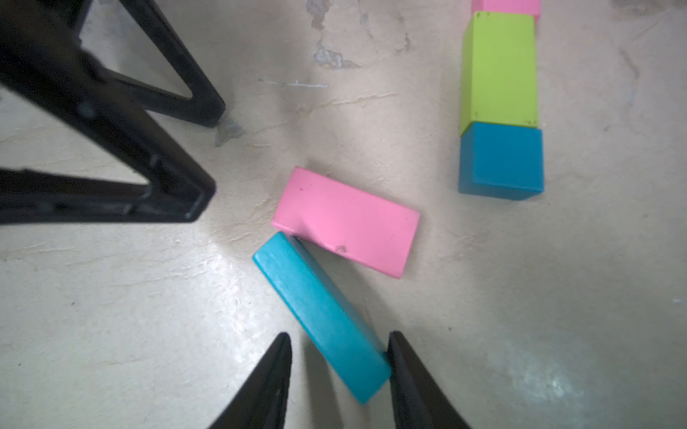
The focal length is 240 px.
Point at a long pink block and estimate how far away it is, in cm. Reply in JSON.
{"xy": [363, 227], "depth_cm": 10.4}
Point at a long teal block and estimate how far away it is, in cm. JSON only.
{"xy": [349, 344], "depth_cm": 8.6}
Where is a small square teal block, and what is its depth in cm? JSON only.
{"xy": [502, 151], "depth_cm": 10.8}
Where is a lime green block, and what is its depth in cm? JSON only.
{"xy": [499, 51], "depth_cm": 11.9}
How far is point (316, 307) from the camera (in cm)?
8.9
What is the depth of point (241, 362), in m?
0.108
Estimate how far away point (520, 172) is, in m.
0.106
